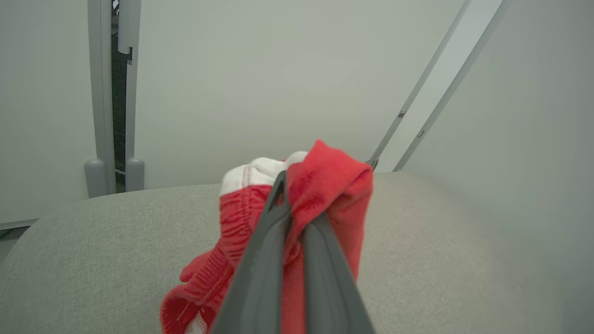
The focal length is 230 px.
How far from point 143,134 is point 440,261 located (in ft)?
2.25

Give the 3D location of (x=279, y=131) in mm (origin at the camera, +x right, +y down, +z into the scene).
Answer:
(-51, -110, 737)

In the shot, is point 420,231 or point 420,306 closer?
point 420,306

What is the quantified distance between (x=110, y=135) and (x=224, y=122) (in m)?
0.26

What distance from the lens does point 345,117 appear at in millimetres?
867

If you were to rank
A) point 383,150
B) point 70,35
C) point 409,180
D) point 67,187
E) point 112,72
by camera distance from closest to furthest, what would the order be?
point 70,35
point 112,72
point 67,187
point 409,180
point 383,150

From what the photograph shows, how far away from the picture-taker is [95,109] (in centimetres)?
44.3

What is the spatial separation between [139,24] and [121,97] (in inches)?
5.94

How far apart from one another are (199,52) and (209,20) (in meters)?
0.07

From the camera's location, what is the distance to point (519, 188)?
0.72 m

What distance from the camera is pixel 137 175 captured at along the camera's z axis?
0.57 m

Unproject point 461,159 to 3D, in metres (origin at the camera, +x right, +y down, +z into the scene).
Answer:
(0.637, -0.020, 0.855)

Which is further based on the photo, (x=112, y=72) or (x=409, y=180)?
(x=409, y=180)

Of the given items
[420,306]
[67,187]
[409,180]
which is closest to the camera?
[420,306]

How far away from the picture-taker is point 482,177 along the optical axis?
80.2cm

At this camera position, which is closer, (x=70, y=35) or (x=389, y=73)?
(x=70, y=35)

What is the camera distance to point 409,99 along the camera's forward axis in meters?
1.00

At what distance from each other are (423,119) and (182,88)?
91.5 cm

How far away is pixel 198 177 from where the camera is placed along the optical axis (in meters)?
0.69

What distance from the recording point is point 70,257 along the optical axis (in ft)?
0.77

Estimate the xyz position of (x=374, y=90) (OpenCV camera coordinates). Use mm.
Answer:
(299, -283, 853)

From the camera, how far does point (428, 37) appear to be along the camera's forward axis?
0.82 m

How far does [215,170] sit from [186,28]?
1.286 feet
